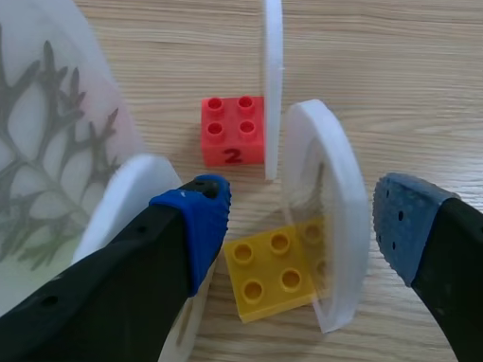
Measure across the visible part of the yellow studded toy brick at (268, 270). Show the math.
Real span ≈ 3.2 cm
Endpoints: (258, 233), (280, 311)
Apparent span = √((280 - 258)² + (311 - 233)²) = 81 px
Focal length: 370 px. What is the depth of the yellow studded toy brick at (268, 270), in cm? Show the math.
Distance from the camera = focal length × real span / apparent span = 370 × 3.2 / 81 = 14.6 cm
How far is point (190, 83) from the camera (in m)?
0.228
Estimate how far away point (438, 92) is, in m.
0.231
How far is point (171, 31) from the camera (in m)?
0.251
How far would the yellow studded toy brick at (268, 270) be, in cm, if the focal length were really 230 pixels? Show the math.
Distance from the camera = focal length × real span / apparent span = 230 × 3.2 / 81 = 9.1 cm
